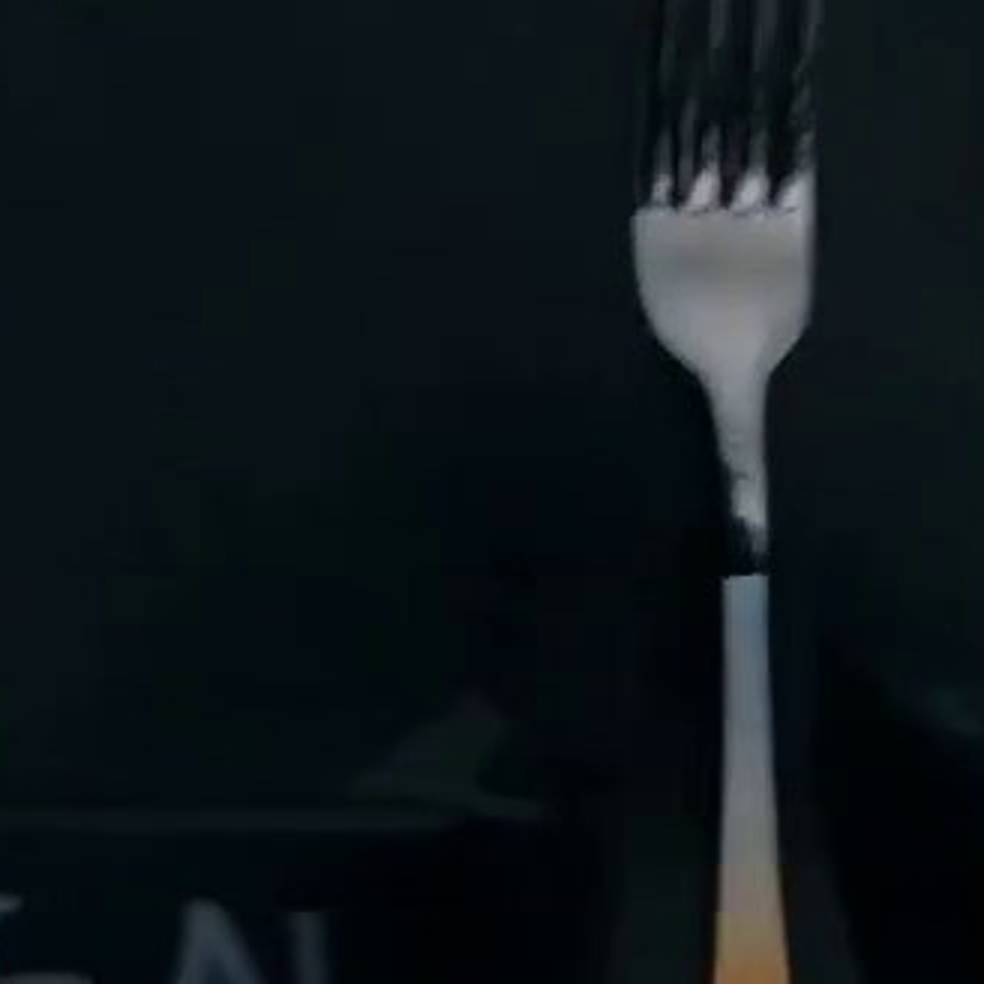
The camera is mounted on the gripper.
Give the two-axis move, ignoring depth, that centers the gripper on the fork. Answer in inches. Format: JSON Count left and up as positive.
Answer: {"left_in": 0.0, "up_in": 1.8}
gripper pushed 2 inches where it points... still short of the fork? Format: JSON
Answer: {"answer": false}
